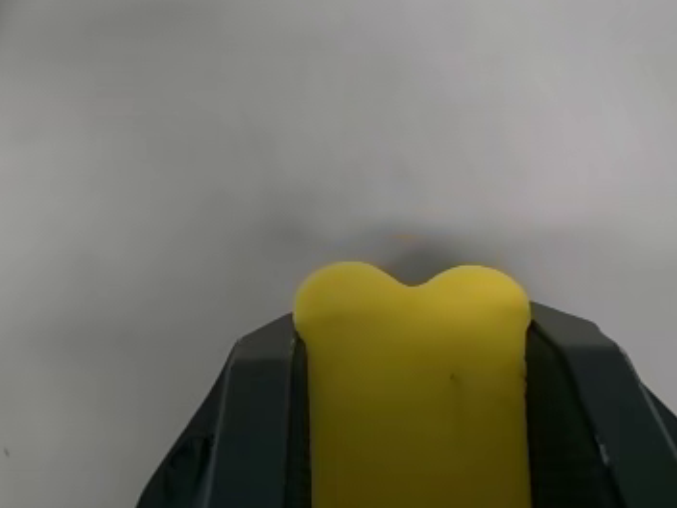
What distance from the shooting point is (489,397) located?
0.279 feet

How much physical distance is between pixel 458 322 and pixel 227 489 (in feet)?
0.114

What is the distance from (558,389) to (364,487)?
0.024m

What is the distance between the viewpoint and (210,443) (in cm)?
6.9

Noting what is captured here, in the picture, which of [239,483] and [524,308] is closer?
[239,483]

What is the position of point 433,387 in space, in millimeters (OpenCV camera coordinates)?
(11, 15, 85)

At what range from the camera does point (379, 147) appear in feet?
0.385

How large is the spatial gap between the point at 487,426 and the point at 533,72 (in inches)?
2.27

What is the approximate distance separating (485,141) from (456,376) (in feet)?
0.148

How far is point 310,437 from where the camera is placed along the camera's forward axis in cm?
8.4

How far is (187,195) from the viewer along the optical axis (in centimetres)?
11.9

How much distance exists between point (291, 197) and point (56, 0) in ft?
0.155

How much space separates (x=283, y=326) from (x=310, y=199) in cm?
3.5

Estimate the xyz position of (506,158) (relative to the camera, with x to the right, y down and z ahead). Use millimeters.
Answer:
(26, -15, 117)

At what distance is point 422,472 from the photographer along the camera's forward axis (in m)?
0.083

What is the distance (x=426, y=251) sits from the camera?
0.385ft

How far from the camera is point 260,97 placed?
0.117 metres

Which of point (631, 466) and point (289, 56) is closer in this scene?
point (631, 466)

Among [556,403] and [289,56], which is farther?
[289,56]

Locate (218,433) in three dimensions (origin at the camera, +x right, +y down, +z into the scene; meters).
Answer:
(-0.011, 0.016, 0.068)

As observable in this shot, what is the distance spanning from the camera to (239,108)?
0.117 m
